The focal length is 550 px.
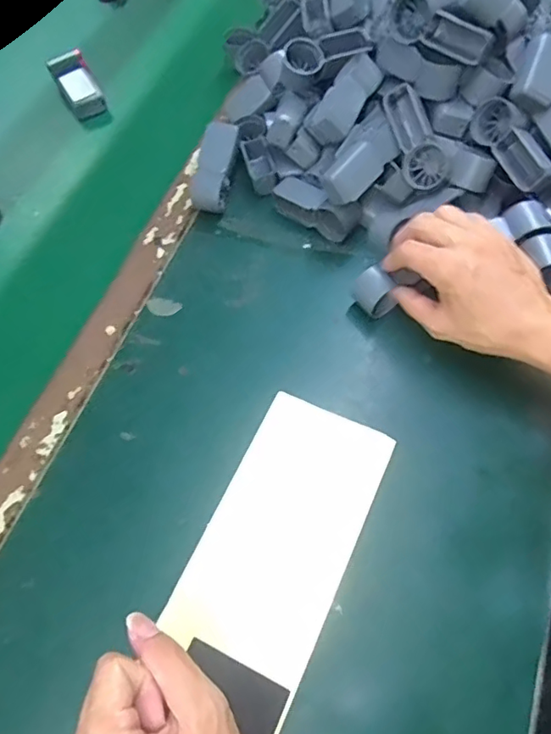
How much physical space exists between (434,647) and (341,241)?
37.2 cm

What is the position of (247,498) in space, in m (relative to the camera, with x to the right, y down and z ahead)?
(-0.023, 0.106, 0.442)

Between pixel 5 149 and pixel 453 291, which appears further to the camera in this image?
pixel 5 149

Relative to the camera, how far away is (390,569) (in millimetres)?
406

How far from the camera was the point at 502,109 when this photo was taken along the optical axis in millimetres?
511

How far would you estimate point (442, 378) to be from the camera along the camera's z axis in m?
0.49

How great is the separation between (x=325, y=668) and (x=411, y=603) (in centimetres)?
7.6

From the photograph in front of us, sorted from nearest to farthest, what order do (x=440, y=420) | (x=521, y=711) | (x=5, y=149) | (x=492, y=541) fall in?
(x=521, y=711) < (x=492, y=541) < (x=440, y=420) < (x=5, y=149)

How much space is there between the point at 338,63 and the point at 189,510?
0.47 meters

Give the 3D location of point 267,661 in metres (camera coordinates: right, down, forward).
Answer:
(-0.006, 0.207, 0.385)

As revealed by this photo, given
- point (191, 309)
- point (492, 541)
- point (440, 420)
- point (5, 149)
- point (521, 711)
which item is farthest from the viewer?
point (5, 149)

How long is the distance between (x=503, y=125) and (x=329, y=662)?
0.49m

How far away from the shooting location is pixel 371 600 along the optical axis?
15.75 inches

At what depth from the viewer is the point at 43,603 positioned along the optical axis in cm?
40.4

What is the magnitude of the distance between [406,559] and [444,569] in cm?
2.8

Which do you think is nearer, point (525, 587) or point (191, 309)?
point (525, 587)

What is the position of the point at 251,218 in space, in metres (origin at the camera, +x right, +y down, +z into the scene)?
(-0.026, -0.157, 0.578)

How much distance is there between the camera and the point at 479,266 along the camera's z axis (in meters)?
0.41

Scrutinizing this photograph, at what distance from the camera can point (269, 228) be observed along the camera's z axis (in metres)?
0.57

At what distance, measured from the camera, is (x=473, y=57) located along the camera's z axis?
0.48m

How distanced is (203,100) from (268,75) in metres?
0.12

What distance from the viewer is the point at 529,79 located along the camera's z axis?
483 millimetres
